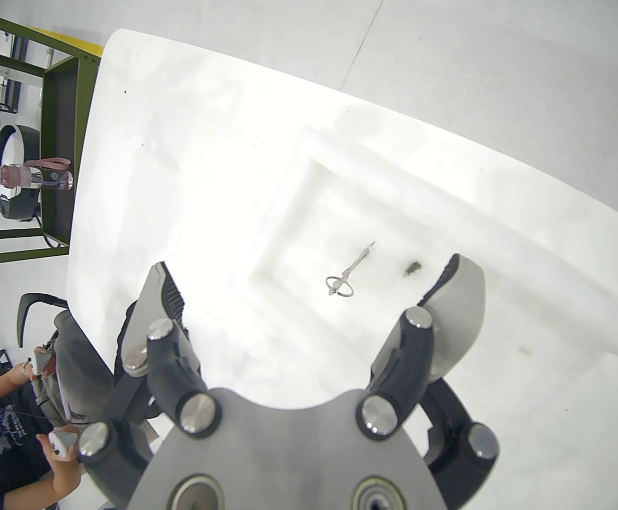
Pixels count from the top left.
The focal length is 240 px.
Input: Need depth of the shallow white tray at (308, 205) from the camera. Use millimeters. Number only.
Output: 213
Input: Need depth of the point at (447, 3) from the camera. Use millimeters. Number only.
Output: 613
Input: Need depth of the small metal key at (346, 276) from the camera. Use millimeters. Number only.
Output: 212
Input: Need depth of the point at (171, 25) from the camera. Use millimeters. Number only.
Output: 1008
Input: Need depth of the point at (366, 68) from the camera. Use millimeters. Number only.
Output: 718
Input: Need depth of the point at (34, 280) from the camera. Use millimeters. Number only.
Output: 2045
